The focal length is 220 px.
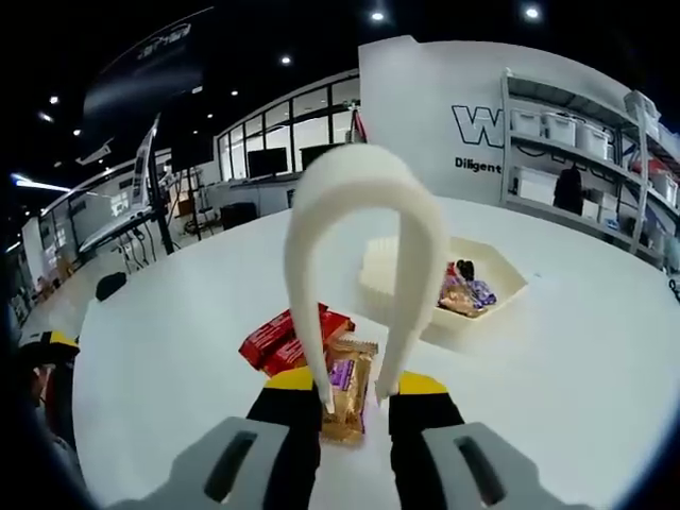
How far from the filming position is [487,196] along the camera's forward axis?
1.901 m

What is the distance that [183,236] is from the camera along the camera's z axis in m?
3.360

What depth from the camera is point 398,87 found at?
190.8cm

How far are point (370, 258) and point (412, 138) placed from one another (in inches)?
93.74

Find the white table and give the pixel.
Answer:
(551, 372)

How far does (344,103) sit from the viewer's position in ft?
9.322

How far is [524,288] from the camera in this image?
190 mm

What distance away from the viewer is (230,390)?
0.147m

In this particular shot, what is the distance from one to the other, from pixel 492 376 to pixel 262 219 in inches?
25.95

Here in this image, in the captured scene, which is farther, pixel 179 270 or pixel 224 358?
pixel 179 270

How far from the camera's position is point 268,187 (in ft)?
6.596

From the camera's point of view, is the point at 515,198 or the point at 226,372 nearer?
the point at 226,372

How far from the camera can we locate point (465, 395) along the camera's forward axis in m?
0.139

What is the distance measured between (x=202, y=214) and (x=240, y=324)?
437.9 centimetres

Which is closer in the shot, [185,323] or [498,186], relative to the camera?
[185,323]

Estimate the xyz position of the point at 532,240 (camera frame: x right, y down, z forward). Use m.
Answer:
(0.438, -0.064, 0.413)

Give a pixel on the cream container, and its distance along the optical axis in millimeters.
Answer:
[499,289], 242 millimeters

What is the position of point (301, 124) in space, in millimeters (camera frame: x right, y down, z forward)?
(-947, -2617, 3444)

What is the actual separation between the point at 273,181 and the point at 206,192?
2.941 m
